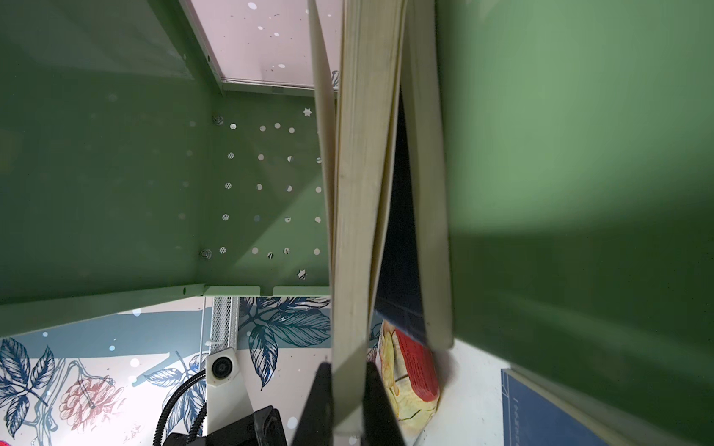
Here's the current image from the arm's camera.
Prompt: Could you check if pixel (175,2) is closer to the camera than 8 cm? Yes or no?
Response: No.

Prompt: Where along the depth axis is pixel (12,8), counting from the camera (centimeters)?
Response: Roughly 8.9 cm.

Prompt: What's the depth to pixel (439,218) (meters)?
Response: Roughly 0.098 m.

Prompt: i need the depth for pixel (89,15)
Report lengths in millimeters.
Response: Roughly 122 mm.

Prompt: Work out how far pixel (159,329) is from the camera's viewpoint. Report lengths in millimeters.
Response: Roughly 613 mm.

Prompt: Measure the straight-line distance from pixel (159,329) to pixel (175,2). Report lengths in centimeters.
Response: Roughly 63.5 cm.

